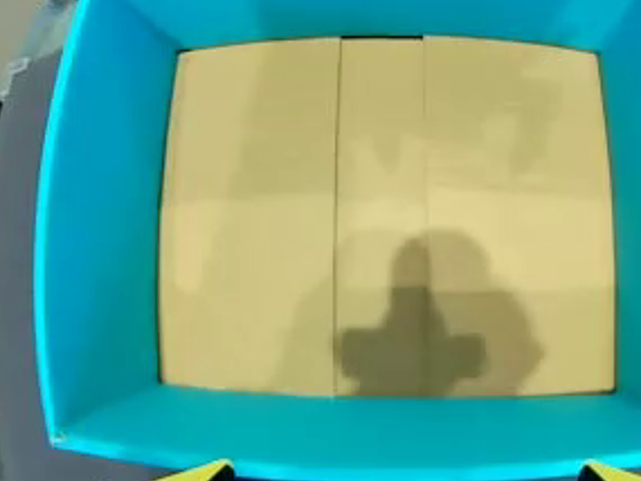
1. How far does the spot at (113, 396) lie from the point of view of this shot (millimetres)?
296 millimetres.
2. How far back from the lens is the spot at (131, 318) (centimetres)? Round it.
I'd estimate 33 centimetres.
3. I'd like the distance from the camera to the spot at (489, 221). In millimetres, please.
Roughly 328 millimetres.
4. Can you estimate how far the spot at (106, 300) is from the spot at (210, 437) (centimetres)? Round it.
Just about 12 centimetres.
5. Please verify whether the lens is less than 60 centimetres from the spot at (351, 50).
yes
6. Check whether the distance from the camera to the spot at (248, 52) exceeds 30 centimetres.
yes
